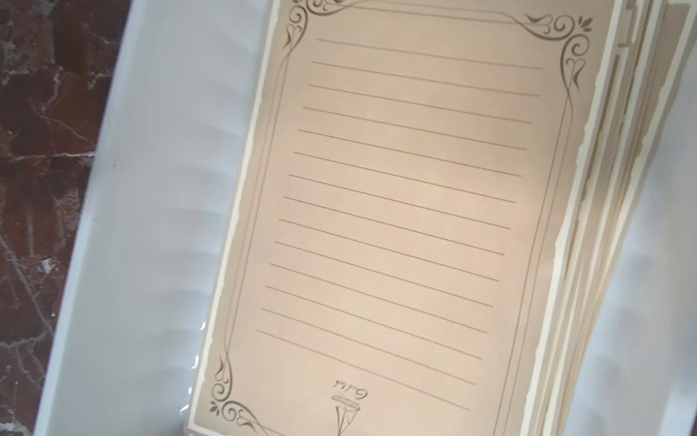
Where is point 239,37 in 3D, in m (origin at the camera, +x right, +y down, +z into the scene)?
(-0.055, -0.090, 0.247)

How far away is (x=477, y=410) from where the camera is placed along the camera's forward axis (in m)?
0.199

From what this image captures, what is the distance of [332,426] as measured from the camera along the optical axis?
0.235m

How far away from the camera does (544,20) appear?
0.627 ft

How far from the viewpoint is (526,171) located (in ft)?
0.633

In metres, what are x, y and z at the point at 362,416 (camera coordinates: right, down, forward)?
(0.009, 0.097, 0.227)

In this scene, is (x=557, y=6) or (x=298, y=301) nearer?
(x=557, y=6)

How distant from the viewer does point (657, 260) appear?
0.164 meters

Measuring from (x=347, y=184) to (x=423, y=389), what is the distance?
4.19 inches

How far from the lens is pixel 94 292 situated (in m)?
0.229

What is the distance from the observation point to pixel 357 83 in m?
0.235

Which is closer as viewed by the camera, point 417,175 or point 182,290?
point 417,175

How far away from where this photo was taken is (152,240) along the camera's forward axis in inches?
9.49

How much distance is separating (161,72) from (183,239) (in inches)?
3.15

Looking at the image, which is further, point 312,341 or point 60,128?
point 60,128

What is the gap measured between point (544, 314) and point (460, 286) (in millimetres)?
42

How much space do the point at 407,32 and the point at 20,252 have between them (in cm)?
31.9
